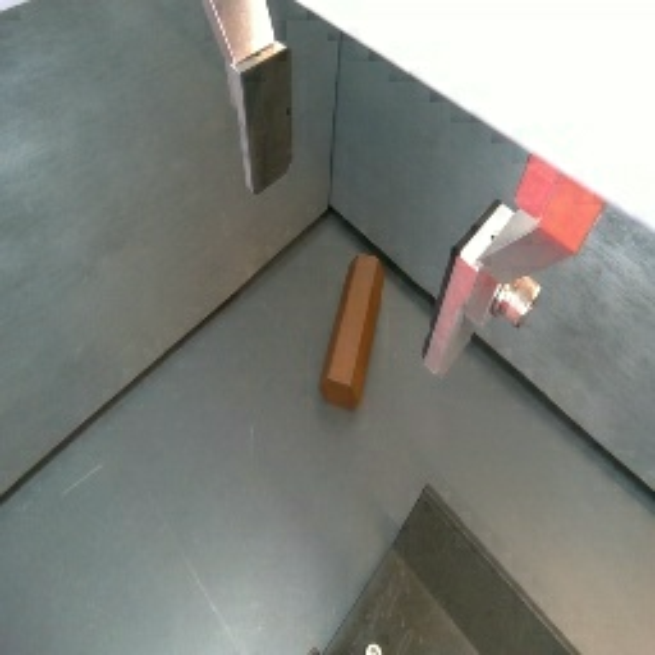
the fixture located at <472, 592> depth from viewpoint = 0.235 m
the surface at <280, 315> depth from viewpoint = 0.356 m
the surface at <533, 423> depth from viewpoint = 0.308 m
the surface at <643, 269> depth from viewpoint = 0.278 m
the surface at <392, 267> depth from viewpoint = 0.382 m
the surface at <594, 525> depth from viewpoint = 0.273 m
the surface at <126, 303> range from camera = 0.313 m
